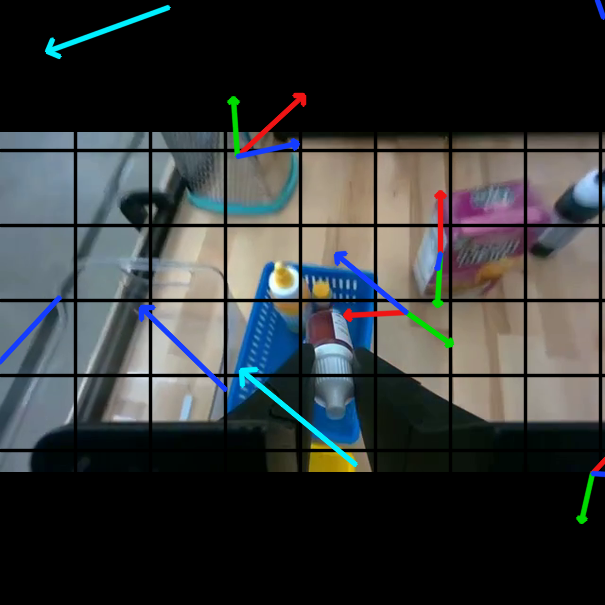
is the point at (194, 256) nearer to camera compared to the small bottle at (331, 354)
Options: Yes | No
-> No
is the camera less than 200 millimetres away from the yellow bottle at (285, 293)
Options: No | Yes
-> No
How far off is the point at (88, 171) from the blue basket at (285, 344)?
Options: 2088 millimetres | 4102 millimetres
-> 2088 millimetres
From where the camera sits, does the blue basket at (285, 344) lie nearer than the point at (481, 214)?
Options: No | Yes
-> No
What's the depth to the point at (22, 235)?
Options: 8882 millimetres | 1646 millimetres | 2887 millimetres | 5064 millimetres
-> 1646 millimetres
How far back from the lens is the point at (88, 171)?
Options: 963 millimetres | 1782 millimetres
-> 1782 millimetres
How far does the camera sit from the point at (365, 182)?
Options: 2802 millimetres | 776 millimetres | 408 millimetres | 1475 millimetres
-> 408 millimetres
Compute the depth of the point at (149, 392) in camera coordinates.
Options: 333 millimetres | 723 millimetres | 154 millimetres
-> 333 millimetres
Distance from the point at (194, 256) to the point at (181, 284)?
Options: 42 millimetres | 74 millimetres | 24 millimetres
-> 42 millimetres
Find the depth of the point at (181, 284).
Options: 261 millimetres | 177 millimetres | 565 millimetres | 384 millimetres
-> 384 millimetres
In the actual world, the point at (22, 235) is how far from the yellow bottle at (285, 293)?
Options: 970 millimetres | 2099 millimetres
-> 2099 millimetres
